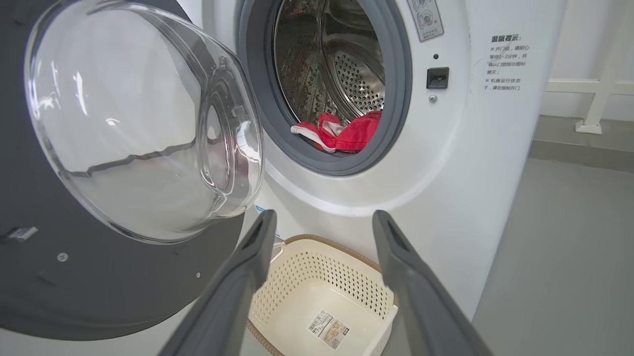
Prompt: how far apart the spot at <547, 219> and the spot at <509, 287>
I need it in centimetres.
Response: 25.0 centimetres.

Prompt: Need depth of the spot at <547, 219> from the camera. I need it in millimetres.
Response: 603 millimetres.

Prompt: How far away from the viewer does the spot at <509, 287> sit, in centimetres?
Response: 49.2 centimetres.

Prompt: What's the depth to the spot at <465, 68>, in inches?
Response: 9.4 inches.

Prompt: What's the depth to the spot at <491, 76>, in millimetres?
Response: 218 millimetres.

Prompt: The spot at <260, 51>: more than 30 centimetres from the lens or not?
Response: Yes.

